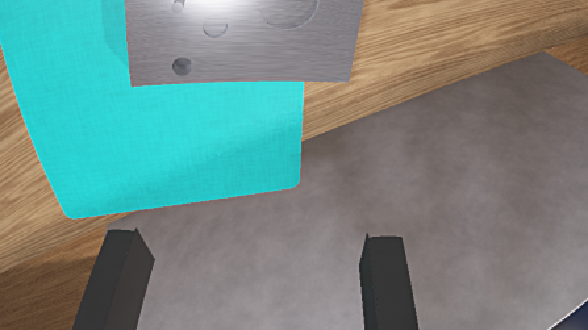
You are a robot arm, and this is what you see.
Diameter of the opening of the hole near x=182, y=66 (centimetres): 1.8 cm
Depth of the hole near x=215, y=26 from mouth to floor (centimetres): 0.8 cm
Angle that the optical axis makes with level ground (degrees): 51 deg
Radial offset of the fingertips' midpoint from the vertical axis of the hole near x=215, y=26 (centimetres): 3.1 cm
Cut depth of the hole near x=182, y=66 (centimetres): 2.2 cm
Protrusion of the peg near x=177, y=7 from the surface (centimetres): 4.6 cm
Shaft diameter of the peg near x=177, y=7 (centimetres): 0.8 cm
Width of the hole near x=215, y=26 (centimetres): 2.1 cm
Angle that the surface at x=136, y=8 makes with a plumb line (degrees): 90 deg
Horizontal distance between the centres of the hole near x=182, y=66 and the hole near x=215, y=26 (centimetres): 4.6 cm
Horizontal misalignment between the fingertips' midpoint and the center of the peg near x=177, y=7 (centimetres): 6.3 cm
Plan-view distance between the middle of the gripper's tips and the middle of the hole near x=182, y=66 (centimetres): 2.9 cm
